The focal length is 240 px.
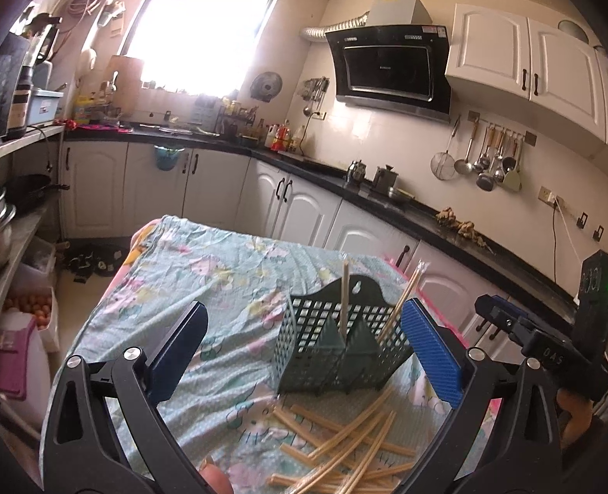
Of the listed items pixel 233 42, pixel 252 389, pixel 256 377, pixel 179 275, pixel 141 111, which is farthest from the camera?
pixel 233 42

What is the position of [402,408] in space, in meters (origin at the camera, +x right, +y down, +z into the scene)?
(0.153, 0.252, 0.287)

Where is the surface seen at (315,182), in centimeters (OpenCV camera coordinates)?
(5.6, -30.8, 111.1)

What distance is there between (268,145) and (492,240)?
1.748 m

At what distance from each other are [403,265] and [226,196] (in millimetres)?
1224

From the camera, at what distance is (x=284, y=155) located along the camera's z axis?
138.1cm

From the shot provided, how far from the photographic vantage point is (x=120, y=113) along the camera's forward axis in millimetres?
1124

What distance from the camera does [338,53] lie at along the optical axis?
1280 millimetres

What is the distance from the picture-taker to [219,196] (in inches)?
59.69

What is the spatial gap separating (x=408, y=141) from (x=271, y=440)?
1.546 meters

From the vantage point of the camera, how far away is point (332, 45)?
1255mm

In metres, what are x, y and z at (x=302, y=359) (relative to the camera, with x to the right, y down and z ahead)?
(-0.002, 0.125, 0.245)

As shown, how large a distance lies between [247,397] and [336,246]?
0.867 meters

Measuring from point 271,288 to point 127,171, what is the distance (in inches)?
46.37

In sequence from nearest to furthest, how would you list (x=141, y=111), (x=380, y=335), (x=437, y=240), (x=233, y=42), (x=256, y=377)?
(x=256, y=377) < (x=380, y=335) < (x=437, y=240) < (x=141, y=111) < (x=233, y=42)

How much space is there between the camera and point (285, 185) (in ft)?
4.232

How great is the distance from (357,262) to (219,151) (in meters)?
1.137

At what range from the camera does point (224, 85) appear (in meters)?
1.601

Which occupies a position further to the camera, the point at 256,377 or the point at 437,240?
the point at 437,240

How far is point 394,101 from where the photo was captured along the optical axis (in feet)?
3.975

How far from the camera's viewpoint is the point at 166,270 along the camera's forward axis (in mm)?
419

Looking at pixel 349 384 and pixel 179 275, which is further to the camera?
pixel 179 275

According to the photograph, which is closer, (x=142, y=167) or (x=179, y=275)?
(x=179, y=275)
